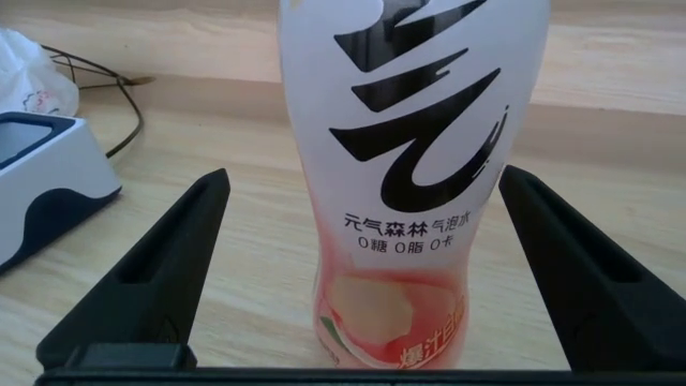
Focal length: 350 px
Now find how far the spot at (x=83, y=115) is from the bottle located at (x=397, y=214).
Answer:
approximately 0.552 metres
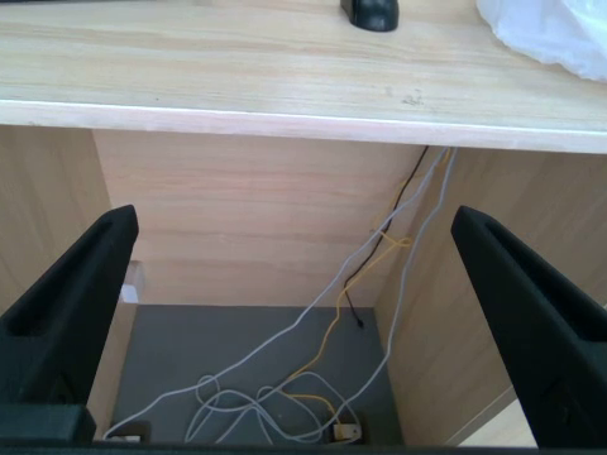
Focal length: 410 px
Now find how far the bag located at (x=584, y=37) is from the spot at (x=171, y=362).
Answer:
approximately 1.145 metres
